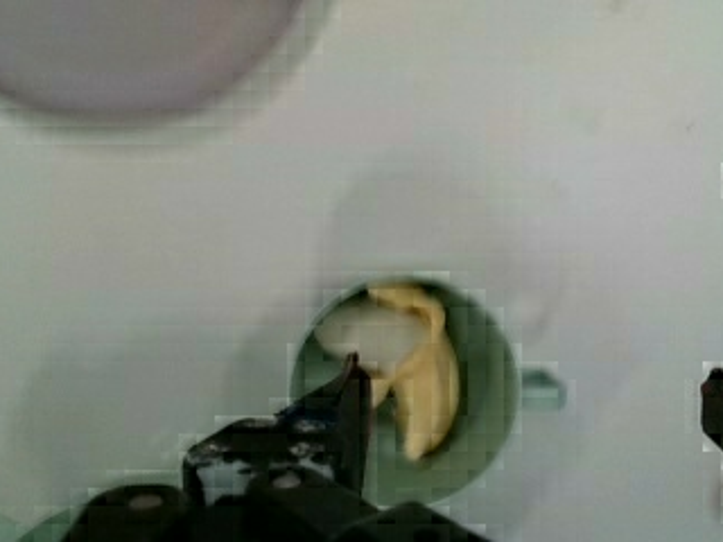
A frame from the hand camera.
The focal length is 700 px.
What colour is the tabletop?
White
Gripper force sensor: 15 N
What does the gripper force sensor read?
The gripper force sensor reads 15 N.
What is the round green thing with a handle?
A mug
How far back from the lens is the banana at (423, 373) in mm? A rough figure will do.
388 millimetres.
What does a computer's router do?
A router passes data between networks, such as a home network and the internet.
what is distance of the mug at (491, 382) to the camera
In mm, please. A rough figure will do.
397 millimetres.
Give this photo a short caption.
Gripper reaching into a green mug
